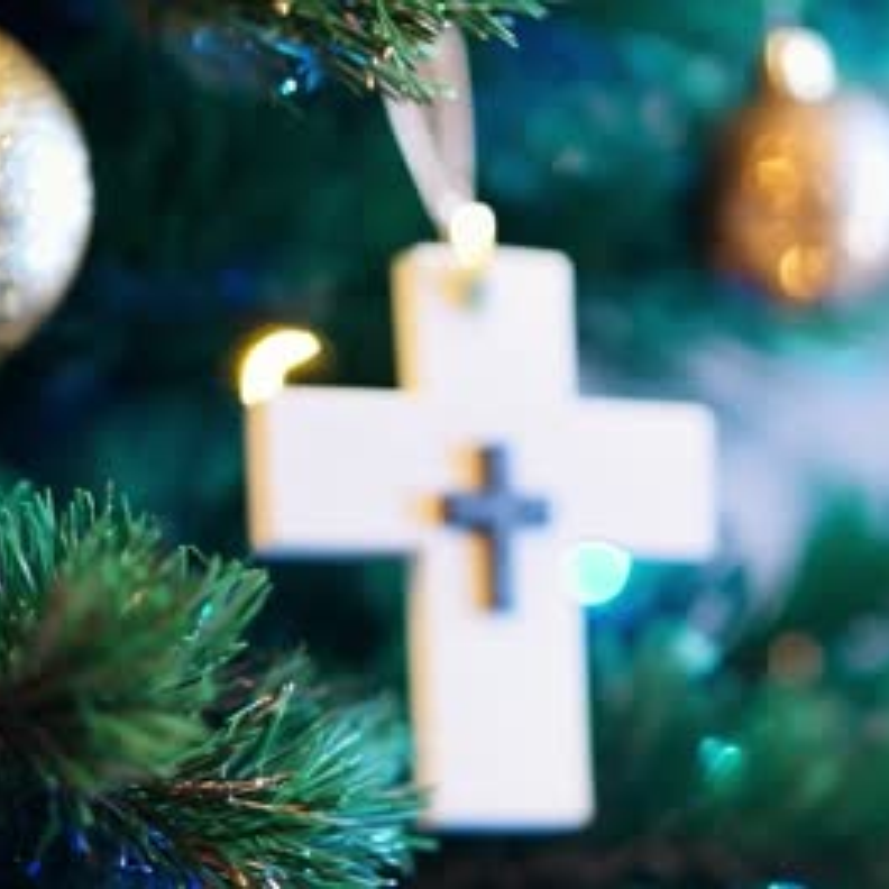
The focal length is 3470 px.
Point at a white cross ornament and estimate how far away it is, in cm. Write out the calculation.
Pixel: (489, 516)
Edge pixels: (442, 247), (523, 826)
Apparent size = √((523 − 442)² + (826 − 247)²) = 585 px
Real size ≈ 11.0 cm
Distance from the camera = focal length × real size ÷ apparent size = 3470 × 11.0 ÷ 585 = 65.2 cm
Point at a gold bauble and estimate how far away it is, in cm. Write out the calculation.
Pixel: (819, 183)
Edge pixels: (799, 31), (833, 298)
Apparent size = √((833 − 799)² + (298 − 31)²) = 269 px
Real size ≈ 6.0 cm
Distance from the camera = focal length × real size ÷ apparent size = 3470 × 6.0 ÷ 269 = 77.4 cm
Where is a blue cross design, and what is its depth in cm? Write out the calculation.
Pixel: (496, 516)
Edge pixels: (489, 446), (506, 607)
Apparent size = √((506 − 489)² + (607 − 446)²) = 162 px
Real size ≈ 3.1 cm
Distance from the camera = focal length × real size ÷ apparent size = 3470 × 3.1 ÷ 162 = 66.4 cm
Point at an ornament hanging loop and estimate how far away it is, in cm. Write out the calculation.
Pixel: (449, 156)
Edge pixels: (432, 48), (469, 277)
Apparent size = √((469 − 432)² + (277 − 48)²) = 232 px
Real size ≈ 4.4 cm
Distance from the camera = focal length × real size ÷ apparent size = 3470 × 4.4 ÷ 232 = 65.8 cm
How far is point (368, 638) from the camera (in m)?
0.731
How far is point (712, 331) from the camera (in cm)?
80.9
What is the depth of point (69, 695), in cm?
45.7
